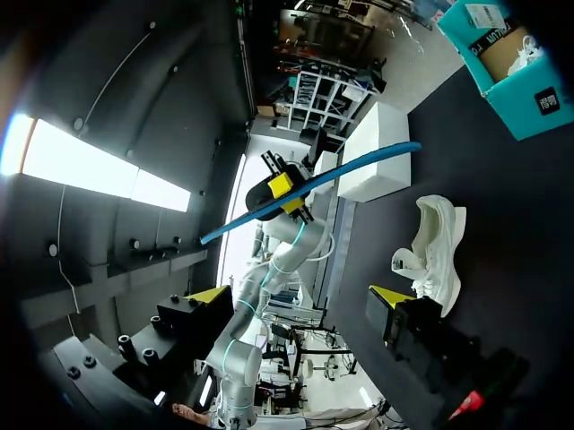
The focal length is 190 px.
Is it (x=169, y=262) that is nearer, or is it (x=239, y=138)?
(x=169, y=262)

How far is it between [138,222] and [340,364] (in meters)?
3.679

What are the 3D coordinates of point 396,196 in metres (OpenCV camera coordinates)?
(0.348, -0.087, 0.617)

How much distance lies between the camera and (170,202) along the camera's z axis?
1.851 m

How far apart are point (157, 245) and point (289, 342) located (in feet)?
9.452

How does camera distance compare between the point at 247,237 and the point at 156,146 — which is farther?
the point at 247,237

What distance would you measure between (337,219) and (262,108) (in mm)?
4313

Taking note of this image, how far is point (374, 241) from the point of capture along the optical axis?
728mm

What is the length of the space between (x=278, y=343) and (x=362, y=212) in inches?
190.11

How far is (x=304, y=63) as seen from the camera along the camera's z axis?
7.887 ft

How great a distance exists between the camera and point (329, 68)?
2.449 metres

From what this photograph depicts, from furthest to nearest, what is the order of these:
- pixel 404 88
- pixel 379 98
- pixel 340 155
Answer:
pixel 379 98, pixel 404 88, pixel 340 155

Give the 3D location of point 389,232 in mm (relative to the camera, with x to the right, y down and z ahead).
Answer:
(321, 43, 626)

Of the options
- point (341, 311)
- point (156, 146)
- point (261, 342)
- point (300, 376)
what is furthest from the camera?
point (261, 342)

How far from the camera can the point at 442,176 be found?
39.1 centimetres

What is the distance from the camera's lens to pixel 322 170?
62.00 inches

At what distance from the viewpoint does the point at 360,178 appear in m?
0.641

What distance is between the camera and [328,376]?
206.2 centimetres

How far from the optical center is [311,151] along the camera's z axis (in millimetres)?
3961

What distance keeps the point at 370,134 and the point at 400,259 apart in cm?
46.0

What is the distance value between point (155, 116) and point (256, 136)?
10.677ft

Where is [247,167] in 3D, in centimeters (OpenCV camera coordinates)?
(-144.8, -147.3, 490.6)
